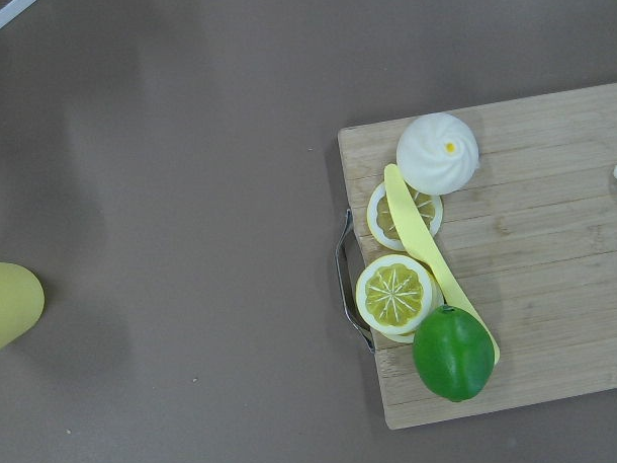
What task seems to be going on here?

It looks like handling or arranging toy-like food on a wooden board, though no action is clearly under way.

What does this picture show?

A wooden board on a dark grey-brown surface holds lemon slices, a yellow knife, a green lime-like fruit and a round white swirled object, with a yellow object at the left edge.

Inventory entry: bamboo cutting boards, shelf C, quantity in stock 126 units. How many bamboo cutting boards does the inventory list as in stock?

The inventory lists 126 units in stock.

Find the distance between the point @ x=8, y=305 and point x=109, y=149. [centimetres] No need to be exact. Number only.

14

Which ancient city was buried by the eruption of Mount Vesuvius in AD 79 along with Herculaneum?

Pompeii

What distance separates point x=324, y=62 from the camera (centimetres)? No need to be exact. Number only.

38

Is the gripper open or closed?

Can't tell; no gripper is clearly visible.

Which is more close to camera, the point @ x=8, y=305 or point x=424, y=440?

point @ x=8, y=305

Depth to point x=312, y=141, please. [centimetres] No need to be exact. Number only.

38

